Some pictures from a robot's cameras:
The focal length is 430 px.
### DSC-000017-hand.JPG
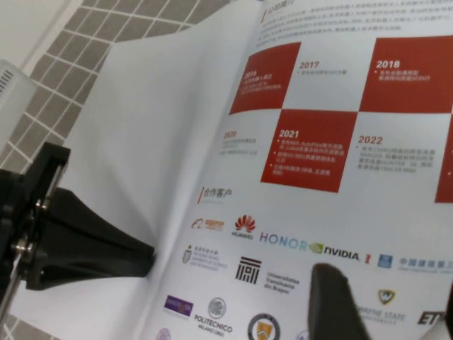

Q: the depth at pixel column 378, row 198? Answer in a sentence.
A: Pixel column 378, row 198 is at a depth of 20.2 centimeters.
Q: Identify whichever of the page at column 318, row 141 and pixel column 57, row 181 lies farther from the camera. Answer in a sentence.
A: Comparing how far the page at column 318, row 141 and pixel column 57, row 181 are from the camera, the farther is pixel column 57, row 181.
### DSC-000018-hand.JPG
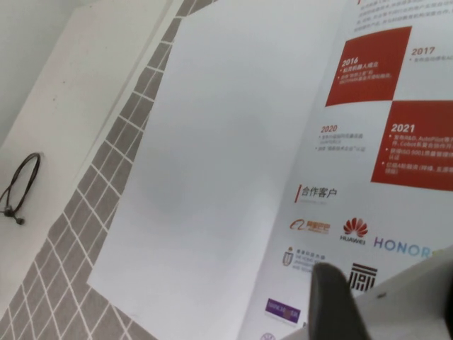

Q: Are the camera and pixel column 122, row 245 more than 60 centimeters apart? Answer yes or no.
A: no
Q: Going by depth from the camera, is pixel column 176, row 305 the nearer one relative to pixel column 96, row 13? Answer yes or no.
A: yes
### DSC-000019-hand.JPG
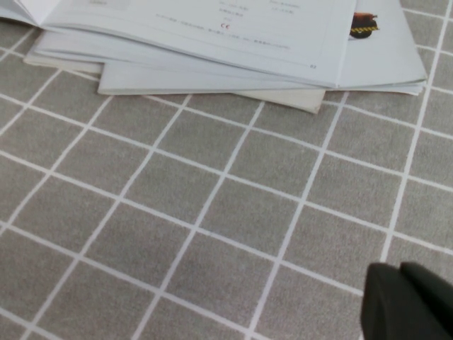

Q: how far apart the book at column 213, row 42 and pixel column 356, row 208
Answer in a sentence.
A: distance from the book at column 213, row 42 to pixel column 356, row 208 is roughly 15.3 centimeters
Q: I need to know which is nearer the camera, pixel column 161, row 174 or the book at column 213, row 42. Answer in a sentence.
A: Of pixel column 161, row 174 and the book at column 213, row 42, the camera is closer to pixel column 161, row 174.
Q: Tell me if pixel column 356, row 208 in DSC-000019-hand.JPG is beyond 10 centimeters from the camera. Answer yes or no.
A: yes
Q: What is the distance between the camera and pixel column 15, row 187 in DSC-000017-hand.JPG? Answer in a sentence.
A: The z-distance from the camera to pixel column 15, row 187 in DSC-000017-hand.JPG is 23.4 centimeters.
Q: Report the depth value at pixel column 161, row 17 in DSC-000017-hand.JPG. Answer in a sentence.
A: The scene depth at pixel column 161, row 17 in DSC-000017-hand.JPG is 43.7 centimeters.
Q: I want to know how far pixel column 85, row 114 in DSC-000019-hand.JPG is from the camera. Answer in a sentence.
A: The camera's distance to pixel column 85, row 114 in DSC-000019-hand.JPG comes out to 29.2 centimeters.
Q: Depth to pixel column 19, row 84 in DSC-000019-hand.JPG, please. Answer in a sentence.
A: The distance between the lens and pixel column 19, row 84 in DSC-000019-hand.JPG is 30.6 centimeters.
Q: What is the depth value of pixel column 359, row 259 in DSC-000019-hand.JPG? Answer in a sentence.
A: Pixel column 359, row 259 in DSC-000019-hand.JPG is at a depth of 23.4 centimeters.
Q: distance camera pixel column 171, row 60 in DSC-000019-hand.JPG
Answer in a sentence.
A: The depth of pixel column 171, row 60 in DSC-000019-hand.JPG is 30.0 centimeters.
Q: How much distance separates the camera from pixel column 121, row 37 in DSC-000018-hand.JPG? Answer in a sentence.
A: Pixel column 121, row 37 in DSC-000018-hand.JPG lies at roughly 71.9 centimeters from the camera.
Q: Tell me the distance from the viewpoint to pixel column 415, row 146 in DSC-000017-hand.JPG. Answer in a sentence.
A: Along the camera's viewing axis, pixel column 415, row 146 in DSC-000017-hand.JPG is 20.5 centimeters out.
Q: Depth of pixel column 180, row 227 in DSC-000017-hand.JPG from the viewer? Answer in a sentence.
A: Measured from the camera, pixel column 180, row 227 in DSC-000017-hand.JPG is 27.1 centimeters away.
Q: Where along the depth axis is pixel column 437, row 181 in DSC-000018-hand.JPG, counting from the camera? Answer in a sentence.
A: The camera is separated from pixel column 437, row 181 in DSC-000018-hand.JPG by 19.6 centimeters.
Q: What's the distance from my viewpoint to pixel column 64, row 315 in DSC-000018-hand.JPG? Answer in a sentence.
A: From where the picture was taken, pixel column 64, row 315 in DSC-000018-hand.JPG is about 45.6 centimeters away.
